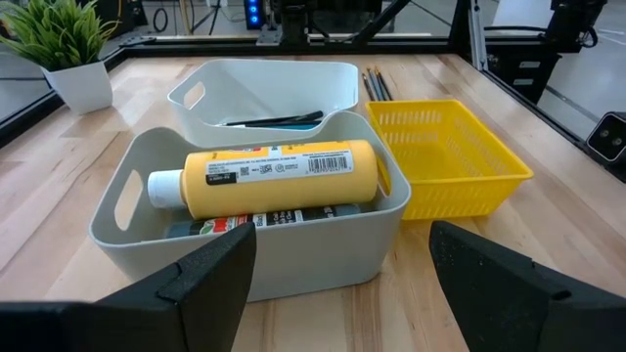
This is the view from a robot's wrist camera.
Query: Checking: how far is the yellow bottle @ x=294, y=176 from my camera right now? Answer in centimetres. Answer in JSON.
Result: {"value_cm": 22.0}
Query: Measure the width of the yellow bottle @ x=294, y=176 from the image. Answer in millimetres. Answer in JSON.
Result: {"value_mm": 46}
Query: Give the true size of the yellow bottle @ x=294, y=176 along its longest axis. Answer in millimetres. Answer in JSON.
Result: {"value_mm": 163}
